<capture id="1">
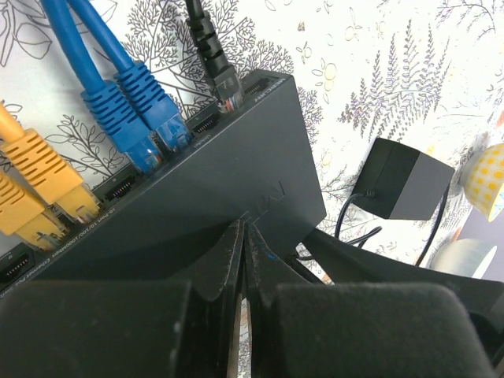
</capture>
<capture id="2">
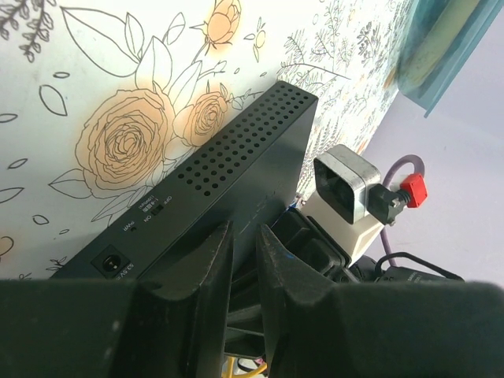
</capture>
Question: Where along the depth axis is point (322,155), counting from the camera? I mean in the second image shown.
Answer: 21.0 centimetres

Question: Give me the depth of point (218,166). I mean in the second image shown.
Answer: 13.7 centimetres

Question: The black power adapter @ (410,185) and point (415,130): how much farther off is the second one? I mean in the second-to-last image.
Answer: 5.3 centimetres

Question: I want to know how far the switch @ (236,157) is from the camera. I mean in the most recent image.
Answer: 14.0 centimetres

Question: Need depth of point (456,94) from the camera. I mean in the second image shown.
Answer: 67.0 centimetres

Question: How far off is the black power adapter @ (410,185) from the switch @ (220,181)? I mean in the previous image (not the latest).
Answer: 17.3 centimetres

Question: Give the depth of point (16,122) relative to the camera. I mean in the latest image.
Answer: 7.3 centimetres

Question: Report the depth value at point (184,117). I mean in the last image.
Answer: 12.3 centimetres

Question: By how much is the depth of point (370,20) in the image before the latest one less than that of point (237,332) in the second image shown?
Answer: 3.2 centimetres

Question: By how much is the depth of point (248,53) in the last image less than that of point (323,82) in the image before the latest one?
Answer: 4.7 centimetres

